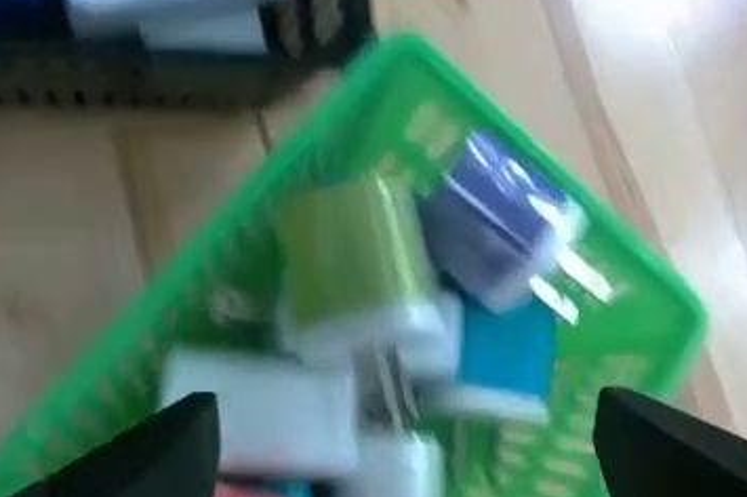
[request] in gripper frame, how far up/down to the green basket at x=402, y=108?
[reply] up 43 millimetres
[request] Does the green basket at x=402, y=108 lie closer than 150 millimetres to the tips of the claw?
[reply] yes
